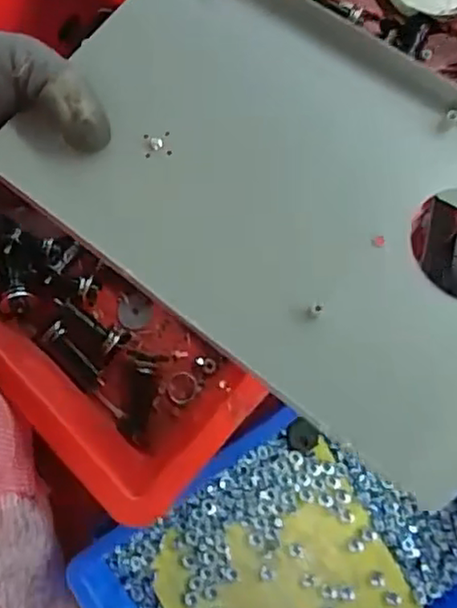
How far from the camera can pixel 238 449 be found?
46.5cm

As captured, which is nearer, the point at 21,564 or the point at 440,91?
the point at 440,91

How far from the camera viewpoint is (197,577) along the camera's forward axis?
0.516m

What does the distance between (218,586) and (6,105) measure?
0.390 meters

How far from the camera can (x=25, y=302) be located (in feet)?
1.620

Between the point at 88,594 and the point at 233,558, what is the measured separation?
116mm

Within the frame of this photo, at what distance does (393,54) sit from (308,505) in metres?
0.351

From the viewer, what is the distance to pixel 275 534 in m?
0.522

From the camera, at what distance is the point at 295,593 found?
0.521 m

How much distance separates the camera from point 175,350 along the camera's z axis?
0.549 meters

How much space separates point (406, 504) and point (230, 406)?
202 millimetres

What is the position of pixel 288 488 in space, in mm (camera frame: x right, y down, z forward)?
(42, 134, 520)

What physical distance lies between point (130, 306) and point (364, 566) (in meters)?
0.268

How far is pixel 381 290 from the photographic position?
0.291m

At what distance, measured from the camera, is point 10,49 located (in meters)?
0.275

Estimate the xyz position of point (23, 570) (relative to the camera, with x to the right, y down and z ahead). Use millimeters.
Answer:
(-137, 171, 448)

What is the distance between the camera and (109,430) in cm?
52.8

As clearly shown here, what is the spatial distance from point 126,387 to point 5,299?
0.125 metres

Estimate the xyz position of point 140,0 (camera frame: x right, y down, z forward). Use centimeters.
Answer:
(-4.7, -16.3, 31.3)
